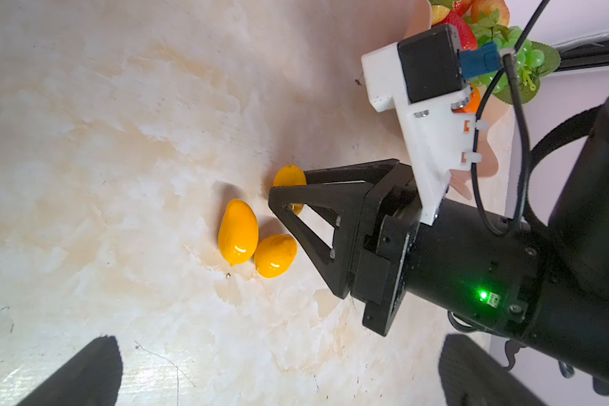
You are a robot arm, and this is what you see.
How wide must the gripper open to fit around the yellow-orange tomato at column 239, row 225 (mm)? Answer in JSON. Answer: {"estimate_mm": 25}
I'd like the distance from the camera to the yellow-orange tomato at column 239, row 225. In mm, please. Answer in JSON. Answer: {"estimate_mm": 215}
